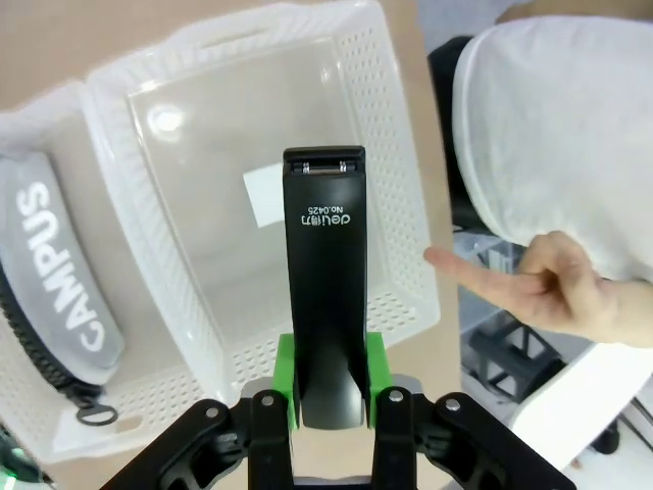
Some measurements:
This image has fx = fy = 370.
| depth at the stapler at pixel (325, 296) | 13.4 cm |
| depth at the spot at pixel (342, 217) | 12.5 cm |
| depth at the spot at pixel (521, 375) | 139.8 cm |
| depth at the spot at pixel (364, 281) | 13.3 cm |
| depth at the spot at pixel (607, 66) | 26.2 cm |
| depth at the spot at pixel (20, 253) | 19.8 cm |
